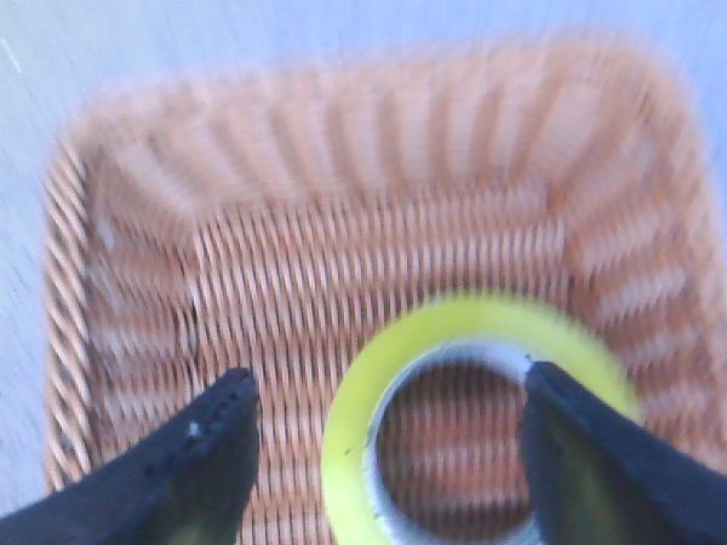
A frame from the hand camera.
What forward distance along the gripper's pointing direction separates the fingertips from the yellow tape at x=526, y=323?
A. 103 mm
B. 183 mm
A
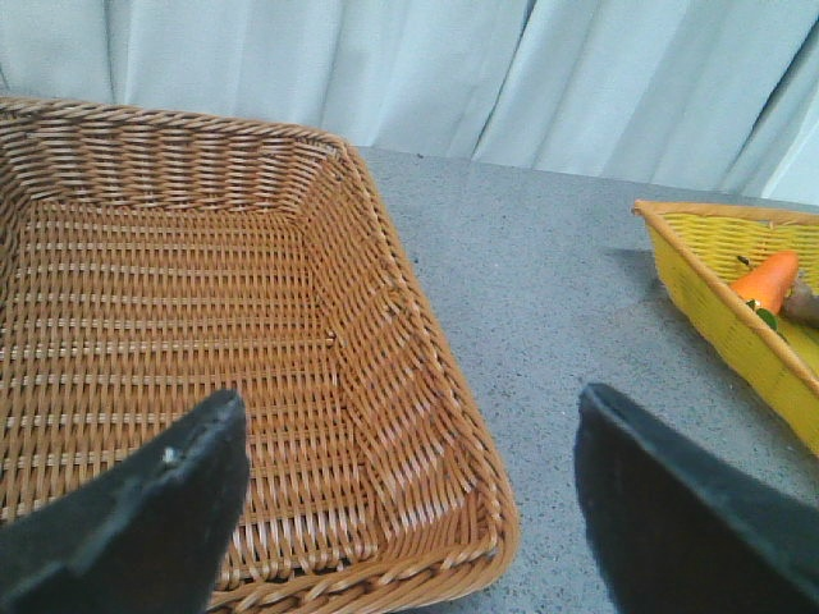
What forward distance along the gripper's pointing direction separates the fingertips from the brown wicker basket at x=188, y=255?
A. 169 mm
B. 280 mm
B
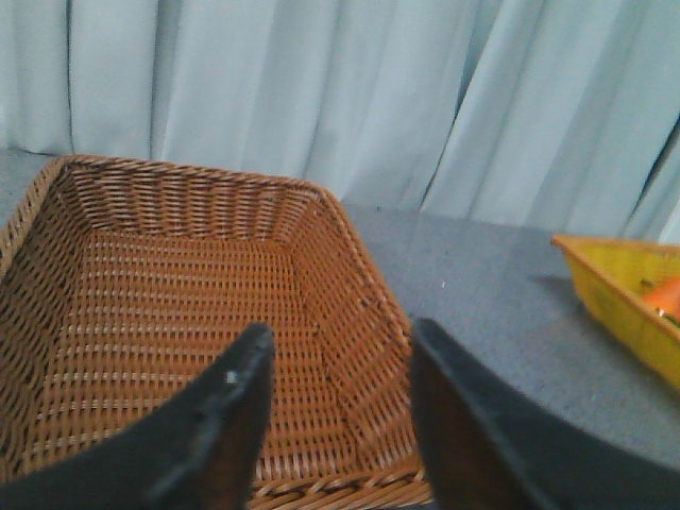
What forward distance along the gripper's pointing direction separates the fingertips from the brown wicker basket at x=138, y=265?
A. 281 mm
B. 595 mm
A
